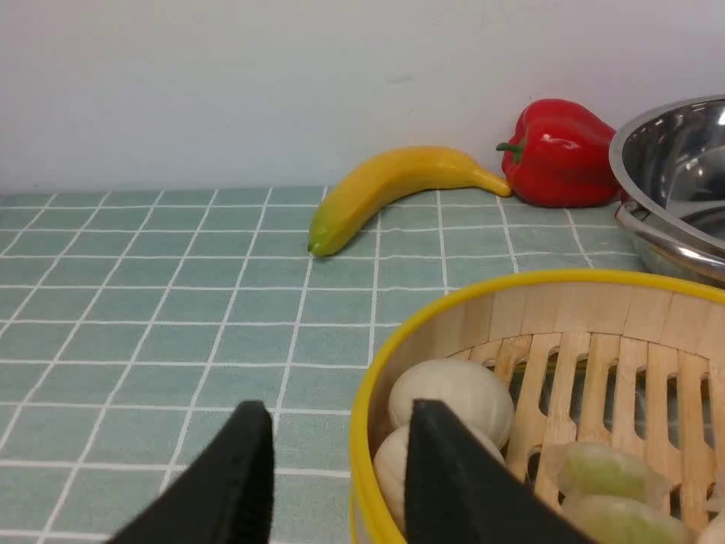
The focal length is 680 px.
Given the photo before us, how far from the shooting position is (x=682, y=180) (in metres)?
0.511

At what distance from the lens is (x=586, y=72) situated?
0.532 metres

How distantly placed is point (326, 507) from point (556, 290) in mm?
160

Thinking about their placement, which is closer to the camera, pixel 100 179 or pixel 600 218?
pixel 600 218

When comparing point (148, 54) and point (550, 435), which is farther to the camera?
point (148, 54)

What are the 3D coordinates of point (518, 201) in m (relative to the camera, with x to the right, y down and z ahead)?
(0.122, -0.055, 0.543)

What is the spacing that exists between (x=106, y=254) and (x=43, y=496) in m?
0.221

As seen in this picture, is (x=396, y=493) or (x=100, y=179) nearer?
(x=396, y=493)

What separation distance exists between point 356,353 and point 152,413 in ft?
0.386

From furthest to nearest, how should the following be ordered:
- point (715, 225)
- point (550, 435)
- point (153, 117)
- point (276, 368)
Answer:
point (153, 117)
point (715, 225)
point (276, 368)
point (550, 435)

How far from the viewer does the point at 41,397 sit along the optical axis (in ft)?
1.206

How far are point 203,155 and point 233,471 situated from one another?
1.682 ft

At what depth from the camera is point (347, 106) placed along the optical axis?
21.52 inches

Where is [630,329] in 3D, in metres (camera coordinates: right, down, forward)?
(0.138, 0.030, 0.360)

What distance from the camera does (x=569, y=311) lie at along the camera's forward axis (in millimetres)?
363

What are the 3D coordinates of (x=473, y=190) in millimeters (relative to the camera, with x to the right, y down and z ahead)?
(90, -67, 563)

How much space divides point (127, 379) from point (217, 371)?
0.050 meters

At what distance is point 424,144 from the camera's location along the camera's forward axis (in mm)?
565

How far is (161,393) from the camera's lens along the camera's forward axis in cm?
36.9

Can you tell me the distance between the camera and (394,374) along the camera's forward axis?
30.6 cm

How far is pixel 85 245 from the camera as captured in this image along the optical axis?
50.6cm

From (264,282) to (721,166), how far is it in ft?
1.111

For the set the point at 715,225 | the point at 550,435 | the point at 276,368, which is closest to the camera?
the point at 550,435
